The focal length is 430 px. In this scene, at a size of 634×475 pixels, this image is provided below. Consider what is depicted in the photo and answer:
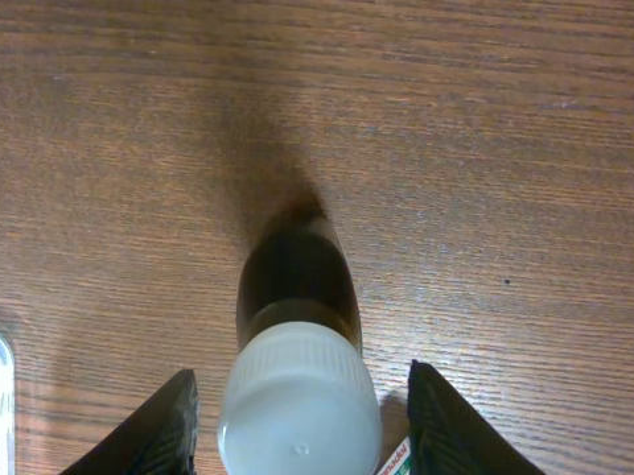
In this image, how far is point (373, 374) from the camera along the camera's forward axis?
0.651 feet

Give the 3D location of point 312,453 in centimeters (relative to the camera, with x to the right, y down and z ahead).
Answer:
(-0.1, 3.8, 7.4)

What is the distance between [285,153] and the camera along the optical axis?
17.7 centimetres

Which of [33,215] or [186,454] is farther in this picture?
[33,215]

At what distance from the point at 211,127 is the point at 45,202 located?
8.0 centimetres

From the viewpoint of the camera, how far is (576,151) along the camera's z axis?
18.4 centimetres

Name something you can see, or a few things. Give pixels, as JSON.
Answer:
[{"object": "dark bottle", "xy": [296, 285]}]

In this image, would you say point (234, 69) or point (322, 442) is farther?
point (234, 69)

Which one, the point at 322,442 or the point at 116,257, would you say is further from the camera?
the point at 116,257

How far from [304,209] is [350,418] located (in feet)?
0.379

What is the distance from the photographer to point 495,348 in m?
0.199

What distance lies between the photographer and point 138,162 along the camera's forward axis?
0.573 ft

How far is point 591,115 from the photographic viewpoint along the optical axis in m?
0.181

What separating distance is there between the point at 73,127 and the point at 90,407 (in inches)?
5.11

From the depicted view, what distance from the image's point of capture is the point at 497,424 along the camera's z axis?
206 millimetres

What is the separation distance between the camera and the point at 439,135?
17.9 centimetres

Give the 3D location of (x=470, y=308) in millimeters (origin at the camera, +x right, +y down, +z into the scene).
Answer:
(67, 31, 194)

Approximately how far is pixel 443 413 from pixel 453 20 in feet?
0.500
